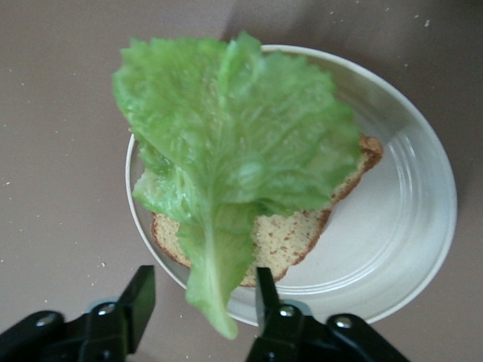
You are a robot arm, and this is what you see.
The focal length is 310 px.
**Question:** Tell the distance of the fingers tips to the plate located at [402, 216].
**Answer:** approx. 0.120 meters

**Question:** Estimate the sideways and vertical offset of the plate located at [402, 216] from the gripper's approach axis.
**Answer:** right: 0.114 meters, up: 0.030 meters

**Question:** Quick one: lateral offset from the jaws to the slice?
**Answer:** right: 0.050 meters

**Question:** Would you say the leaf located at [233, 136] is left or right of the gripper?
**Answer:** right

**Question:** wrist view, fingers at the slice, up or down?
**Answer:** up

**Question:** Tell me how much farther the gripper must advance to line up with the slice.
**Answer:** approx. 0.032 meters

